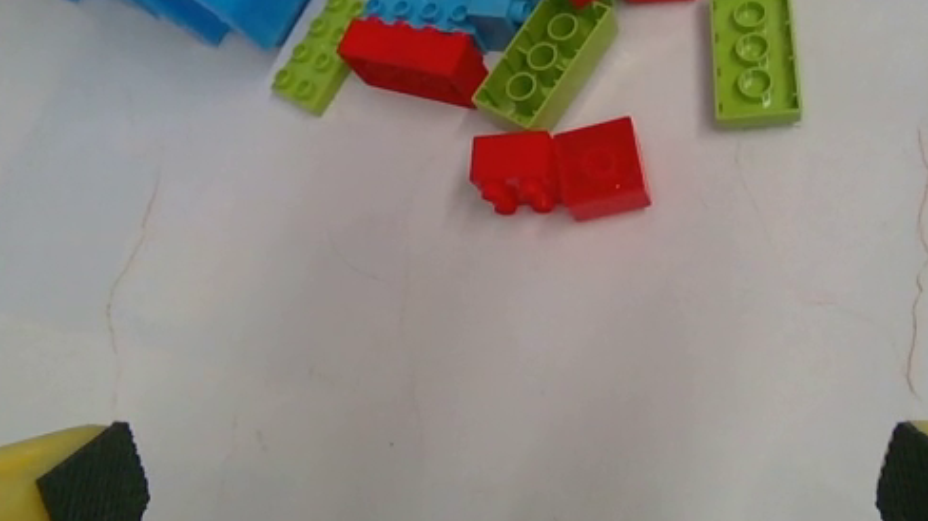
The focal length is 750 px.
Operator: What displacement of the small red lego near (603, 183), in camera-frame left/right, up/down and forward/back, would make it coincide with the lime green brick near (561, 40)? A rough figure will do.
Robot: Left 0.01 metres; up 0.06 metres; forward 0.03 metres
Operator: Looking at the gripper camera image, is the small red lego near (603, 183) narrower than 0.02 metres?
Robot: No
Operator: Would the lime green brick near (561, 40) be narrow enough to fit between fingers spread 0.02 metres apart?
Robot: No
